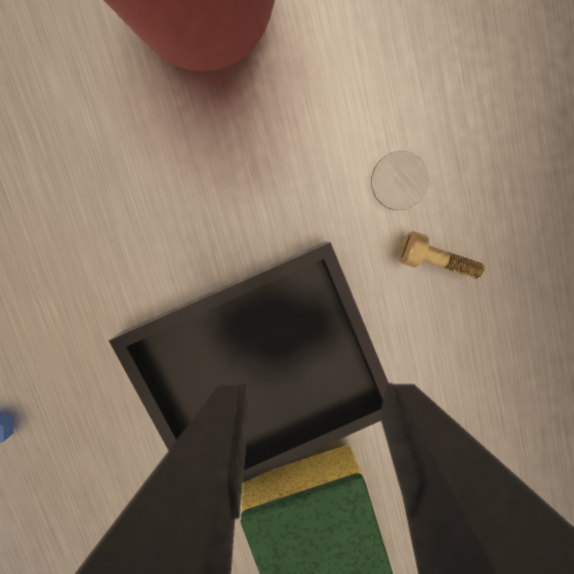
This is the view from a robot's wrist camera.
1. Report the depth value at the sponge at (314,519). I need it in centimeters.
Approximately 16.0 centimeters.
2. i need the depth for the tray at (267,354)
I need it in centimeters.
Depth: 17.4 centimeters.
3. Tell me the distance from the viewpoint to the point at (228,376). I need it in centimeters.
17.4 centimeters from the camera.
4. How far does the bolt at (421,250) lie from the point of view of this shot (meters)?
Estimated at 0.160 meters.
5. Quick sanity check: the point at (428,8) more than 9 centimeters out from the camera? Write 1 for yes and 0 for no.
1
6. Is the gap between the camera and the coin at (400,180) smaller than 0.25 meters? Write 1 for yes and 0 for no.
1
